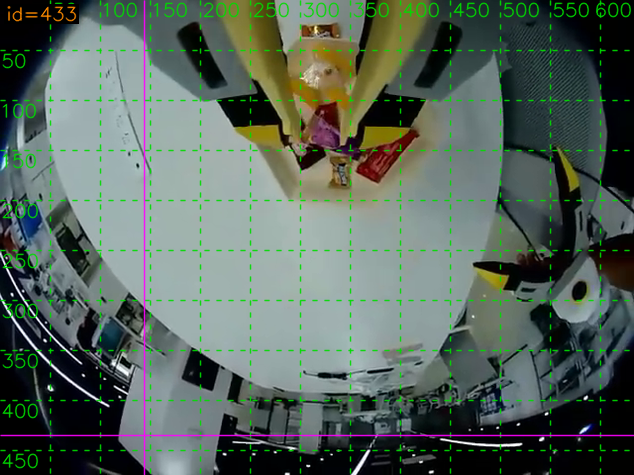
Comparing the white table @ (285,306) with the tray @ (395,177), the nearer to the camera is the tray.
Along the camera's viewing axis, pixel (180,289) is 49.1 cm out.
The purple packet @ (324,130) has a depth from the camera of 20.0 cm.
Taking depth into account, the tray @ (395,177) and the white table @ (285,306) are 36.8 cm apart.
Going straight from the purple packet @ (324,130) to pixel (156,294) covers 74.0 cm.
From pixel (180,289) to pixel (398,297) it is 57.4 cm.
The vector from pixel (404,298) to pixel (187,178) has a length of 48.4 cm.
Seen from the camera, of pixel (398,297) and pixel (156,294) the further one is pixel (156,294).
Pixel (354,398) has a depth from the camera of 396.3 cm.
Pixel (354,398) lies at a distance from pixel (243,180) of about 557.3 cm.
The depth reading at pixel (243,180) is 28.1 cm.
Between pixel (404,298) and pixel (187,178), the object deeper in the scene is pixel (404,298).
